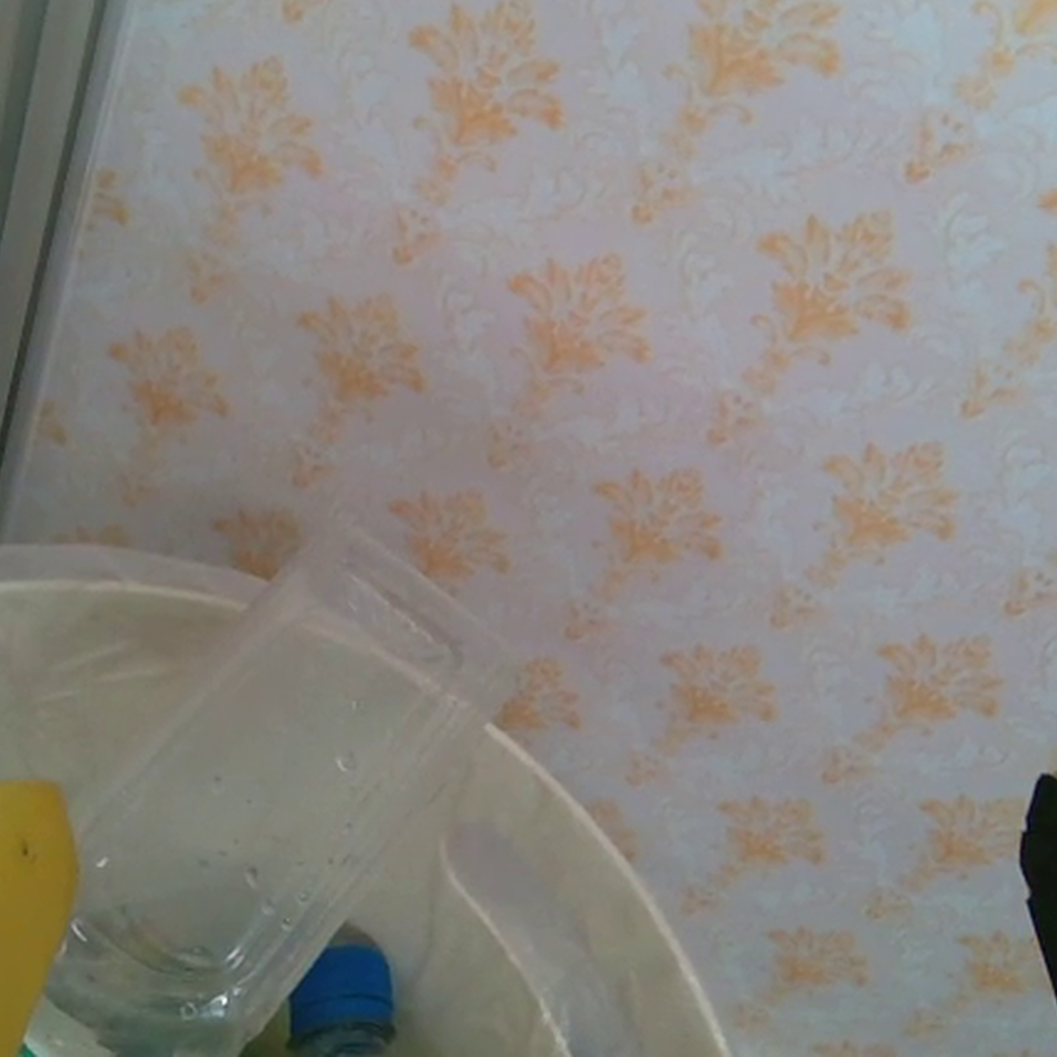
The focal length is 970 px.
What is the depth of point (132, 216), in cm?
39.8
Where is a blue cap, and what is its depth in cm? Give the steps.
Pixel: (346, 989)
Endpoints: (295, 991), (391, 986)
Apparent size = √((391 − 295)² + (991 − 986)²) = 96 px
Real size ≈ 2.8 cm
Distance from the camera = focal length × real size ÷ apparent size = 970 × 2.8 ÷ 96 = 28.3 cm
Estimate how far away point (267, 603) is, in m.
0.259
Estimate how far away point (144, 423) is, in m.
0.448
